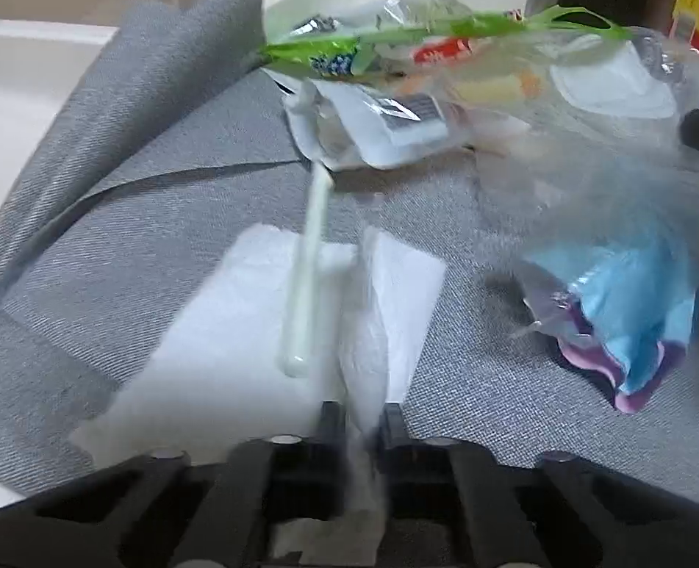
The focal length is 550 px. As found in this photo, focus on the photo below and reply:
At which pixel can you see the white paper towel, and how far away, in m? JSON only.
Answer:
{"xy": [262, 336], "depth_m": 0.196}

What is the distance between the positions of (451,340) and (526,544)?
0.140 meters

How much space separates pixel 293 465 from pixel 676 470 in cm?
14.7

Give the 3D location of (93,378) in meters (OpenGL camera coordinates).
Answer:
(-0.090, -0.033, -0.175)

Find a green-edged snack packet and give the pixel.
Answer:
[379,45]

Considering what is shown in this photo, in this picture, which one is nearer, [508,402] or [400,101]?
[508,402]

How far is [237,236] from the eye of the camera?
0.232 m

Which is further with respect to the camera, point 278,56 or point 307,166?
point 278,56

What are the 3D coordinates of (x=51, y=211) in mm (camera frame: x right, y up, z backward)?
(-131, 32, -215)

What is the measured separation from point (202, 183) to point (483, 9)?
0.963ft

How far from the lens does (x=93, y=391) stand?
17.1cm

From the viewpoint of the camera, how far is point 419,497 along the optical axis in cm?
9.7

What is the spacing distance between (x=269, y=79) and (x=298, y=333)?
0.578 ft

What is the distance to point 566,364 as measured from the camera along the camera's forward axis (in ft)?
0.642

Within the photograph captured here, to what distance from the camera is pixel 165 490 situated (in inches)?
3.14

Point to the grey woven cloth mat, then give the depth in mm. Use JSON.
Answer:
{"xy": [144, 203], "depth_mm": 236}

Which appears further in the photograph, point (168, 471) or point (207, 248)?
point (207, 248)

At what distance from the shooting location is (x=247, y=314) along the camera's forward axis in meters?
0.203

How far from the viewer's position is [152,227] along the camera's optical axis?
22.8 cm

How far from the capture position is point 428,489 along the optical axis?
9.6 centimetres
